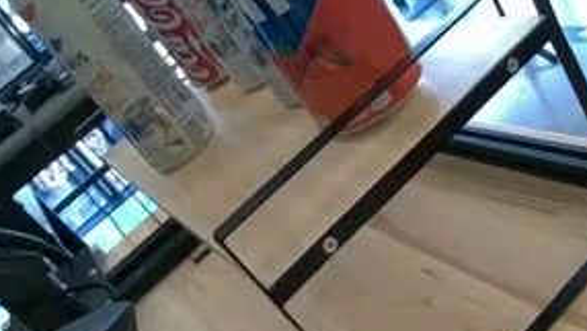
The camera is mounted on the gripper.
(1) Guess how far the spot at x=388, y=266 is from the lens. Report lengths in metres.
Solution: The depth is 0.503 metres.
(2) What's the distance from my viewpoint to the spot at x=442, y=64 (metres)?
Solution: The spot at x=442, y=64 sits about 0.362 metres away.
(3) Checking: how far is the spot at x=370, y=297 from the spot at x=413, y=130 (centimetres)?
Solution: Close to 19.4 centimetres.
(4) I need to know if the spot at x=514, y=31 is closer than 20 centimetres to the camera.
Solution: no
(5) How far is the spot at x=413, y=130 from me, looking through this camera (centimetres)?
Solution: Approximately 33.1 centimetres.
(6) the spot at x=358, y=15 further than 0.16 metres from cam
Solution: yes
